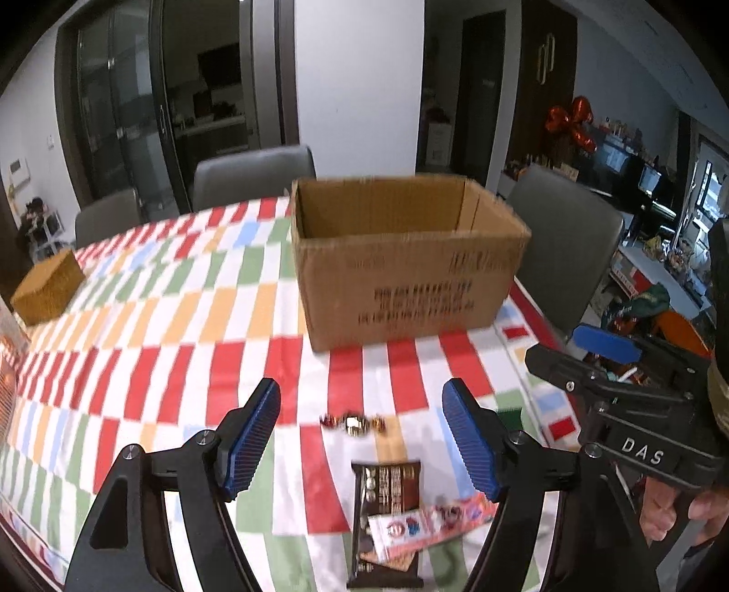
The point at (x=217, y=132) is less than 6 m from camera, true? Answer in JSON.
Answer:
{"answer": true}
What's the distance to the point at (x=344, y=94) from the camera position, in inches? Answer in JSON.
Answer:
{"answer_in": 40.2}
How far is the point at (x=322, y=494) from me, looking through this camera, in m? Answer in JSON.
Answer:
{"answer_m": 0.210}
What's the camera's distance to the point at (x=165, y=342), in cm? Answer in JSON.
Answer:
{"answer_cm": 32.4}
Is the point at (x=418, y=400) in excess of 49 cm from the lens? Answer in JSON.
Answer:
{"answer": false}
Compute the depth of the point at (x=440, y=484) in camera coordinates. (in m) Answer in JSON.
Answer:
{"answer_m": 0.215}
